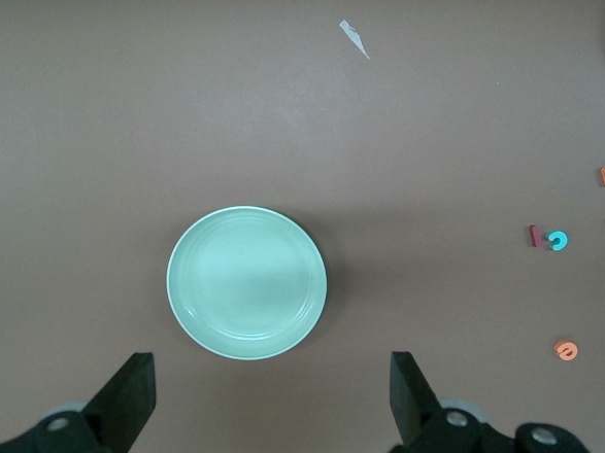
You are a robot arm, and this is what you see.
> How far does the green plate at (246, 272) sit to either side of the jaws?
A: right: 2.2in
B: left: 2.2in
B
> Tell me how much farther the gripper must advance to line up with the green plate at (246, 272).
A: 13.5in
B: 6.3in
A
